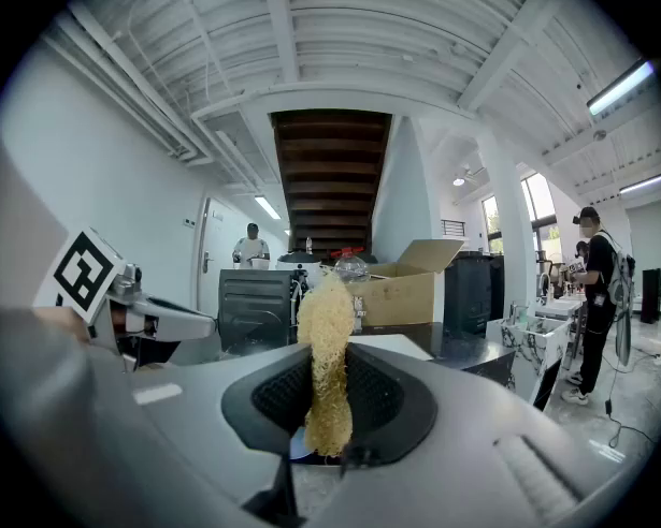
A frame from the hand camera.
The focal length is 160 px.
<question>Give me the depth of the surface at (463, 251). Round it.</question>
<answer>106 centimeters or so.</answer>
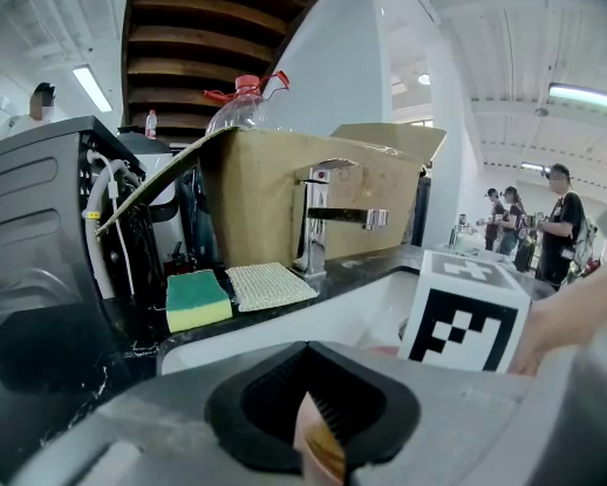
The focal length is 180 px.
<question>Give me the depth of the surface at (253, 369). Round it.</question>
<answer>6 centimeters or so.</answer>
